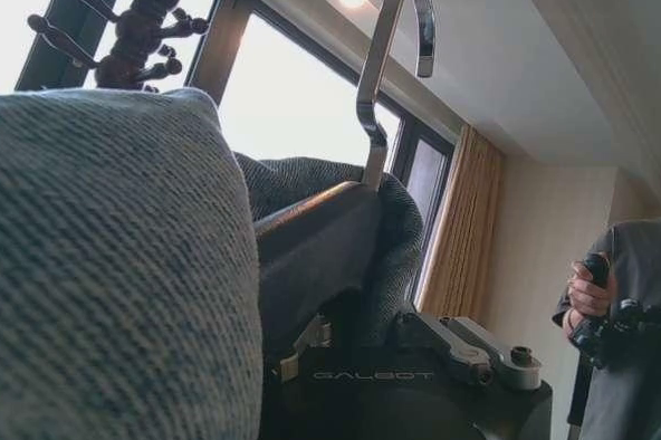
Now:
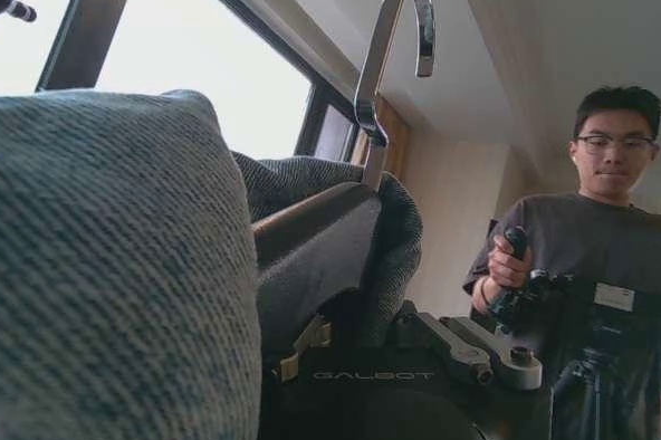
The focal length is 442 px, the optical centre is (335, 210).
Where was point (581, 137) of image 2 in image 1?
out of view
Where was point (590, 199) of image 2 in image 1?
out of view
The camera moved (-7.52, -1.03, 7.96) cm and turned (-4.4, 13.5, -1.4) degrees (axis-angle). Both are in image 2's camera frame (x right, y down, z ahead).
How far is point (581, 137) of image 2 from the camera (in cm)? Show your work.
Match in image 1: out of view, so can't triangulate
Estimated depth: about 113.1 cm
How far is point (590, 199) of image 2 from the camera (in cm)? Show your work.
Match in image 1: out of view, so can't triangulate
Estimated depth: about 115.1 cm
